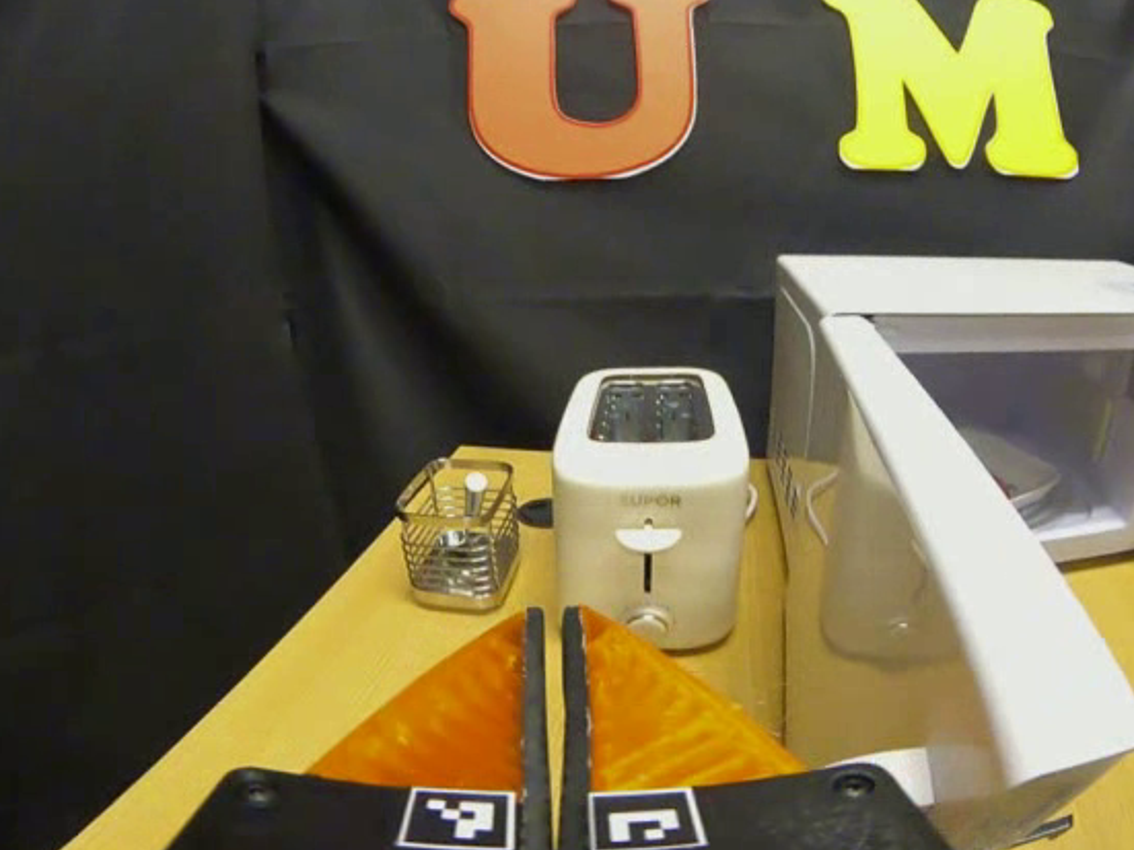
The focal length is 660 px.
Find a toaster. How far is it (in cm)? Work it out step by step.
Position in the image: (649, 507)
Opposite edges: (556, 509), (754, 509)
Size in the image = 754 − 556 = 198 px
Physical size ≈ 11.7 cm
Distance from the camera = focal length × physical size / size in the image = 660 × 11.7 / 198 = 39.0 cm
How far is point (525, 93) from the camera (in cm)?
71.6
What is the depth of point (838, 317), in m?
0.361
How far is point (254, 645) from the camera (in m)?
0.756
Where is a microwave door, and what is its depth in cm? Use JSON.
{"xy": [980, 571], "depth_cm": 11.5}
